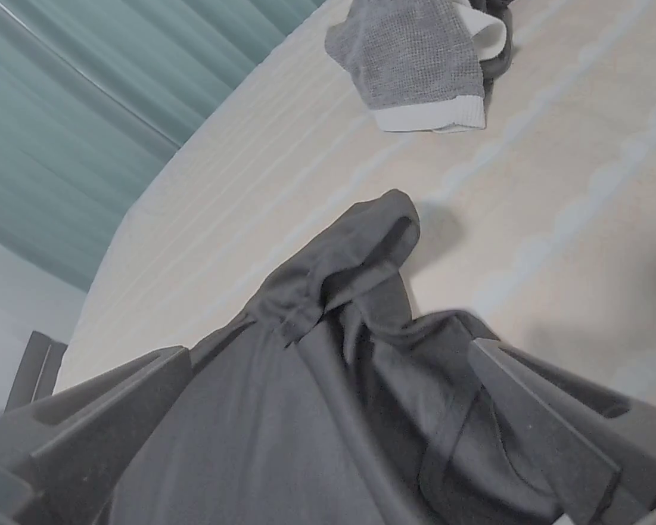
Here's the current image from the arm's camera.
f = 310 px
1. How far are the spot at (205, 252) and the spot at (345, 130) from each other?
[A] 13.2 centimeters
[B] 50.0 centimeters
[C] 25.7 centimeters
[C] 25.7 centimeters
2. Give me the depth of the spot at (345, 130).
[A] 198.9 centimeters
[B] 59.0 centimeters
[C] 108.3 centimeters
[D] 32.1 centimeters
[D] 32.1 centimeters
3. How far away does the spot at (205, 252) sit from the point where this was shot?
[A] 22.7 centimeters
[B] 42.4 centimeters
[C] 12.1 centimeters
[B] 42.4 centimeters
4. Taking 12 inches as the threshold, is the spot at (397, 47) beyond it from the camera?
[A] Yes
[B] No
[B] No
